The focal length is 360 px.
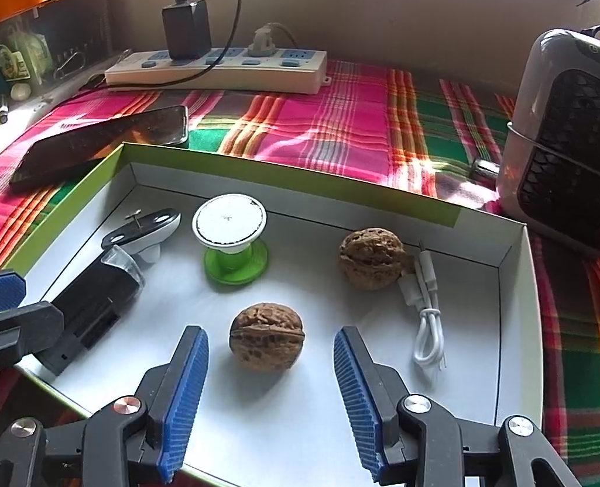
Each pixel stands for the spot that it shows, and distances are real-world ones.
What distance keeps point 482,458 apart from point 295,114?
29.1 centimetres

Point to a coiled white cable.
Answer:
(426,315)

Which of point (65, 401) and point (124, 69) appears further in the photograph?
point (124, 69)

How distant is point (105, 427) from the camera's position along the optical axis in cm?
6.4

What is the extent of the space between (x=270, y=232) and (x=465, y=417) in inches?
5.45

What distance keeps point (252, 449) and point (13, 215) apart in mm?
243

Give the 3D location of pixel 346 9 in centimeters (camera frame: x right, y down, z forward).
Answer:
(6.7, -30.4, 39.7)

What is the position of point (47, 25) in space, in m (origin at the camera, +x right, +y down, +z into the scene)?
(-0.346, -0.312, 0.344)

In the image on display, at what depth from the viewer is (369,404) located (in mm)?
80

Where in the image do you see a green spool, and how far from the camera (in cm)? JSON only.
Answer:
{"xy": [233, 239], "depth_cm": 15.5}

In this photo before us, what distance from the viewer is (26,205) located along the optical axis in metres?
0.221

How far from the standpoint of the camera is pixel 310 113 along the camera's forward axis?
1.006 feet

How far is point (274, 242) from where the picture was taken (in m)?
0.195

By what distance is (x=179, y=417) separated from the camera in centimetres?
7.7

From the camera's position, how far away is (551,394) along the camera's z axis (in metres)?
0.137

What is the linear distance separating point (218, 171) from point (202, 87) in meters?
0.202

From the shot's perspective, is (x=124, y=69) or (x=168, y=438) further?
(x=124, y=69)

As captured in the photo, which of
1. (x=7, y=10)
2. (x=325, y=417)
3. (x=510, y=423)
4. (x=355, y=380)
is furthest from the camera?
(x=7, y=10)

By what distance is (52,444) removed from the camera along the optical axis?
0.193 ft
